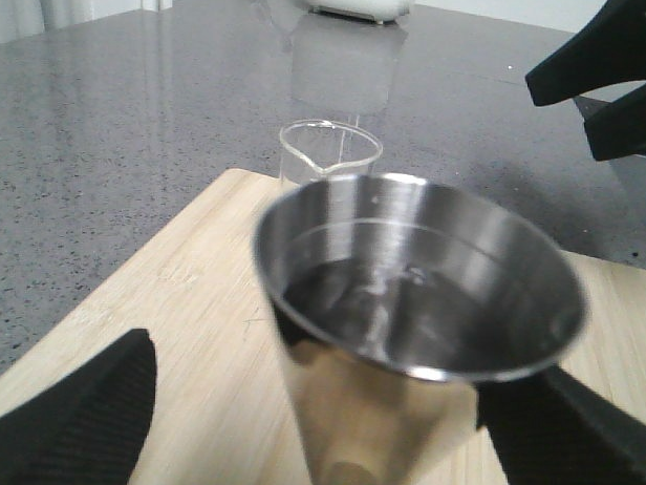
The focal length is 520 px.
The camera is separated from the point at (540,147) by fifty centimetres.
The distance from the camera to the point at (555,6) comes out to one hundred twelve centimetres.
The point at (612,32) has a depth from the camera of twenty-eight centimetres.
Measured from the camera, the point at (467,286) is fourteen centimetres away.
Checking the point at (353,241) against the point at (589,413), the farther from the camera turns out to be the point at (353,241).
In camera coordinates, the point at (485,329) has a depth of fourteen centimetres.
